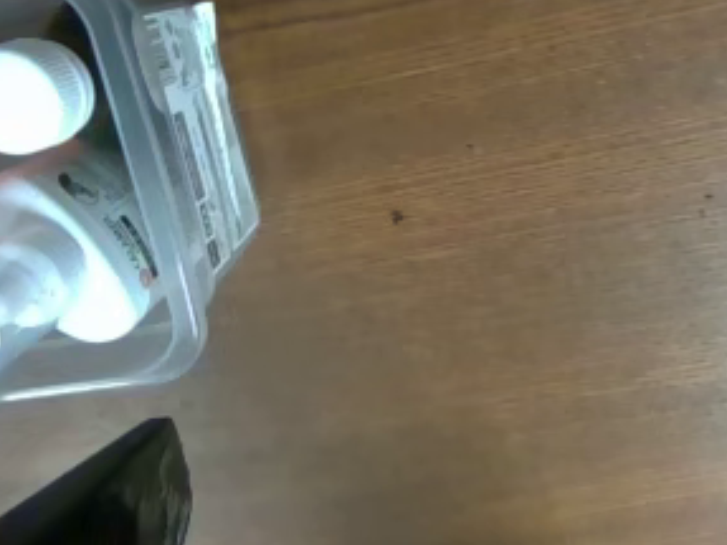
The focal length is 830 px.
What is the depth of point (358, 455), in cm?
37.7
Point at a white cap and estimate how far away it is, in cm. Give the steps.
Pixel: (24, 87)
Edges: (8, 44), (43, 147)
Size in pixels = √((43 − 8)² + (147 − 44)²) = 109 px
Physical size ≈ 2.9 cm
Distance from the camera = focal length × physical size / size in pixels = 830 × 2.9 / 109 = 22.1 cm
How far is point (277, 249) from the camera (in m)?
0.353
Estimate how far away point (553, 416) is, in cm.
36.3
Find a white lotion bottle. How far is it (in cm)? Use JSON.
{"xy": [59, 275], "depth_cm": 23.9}
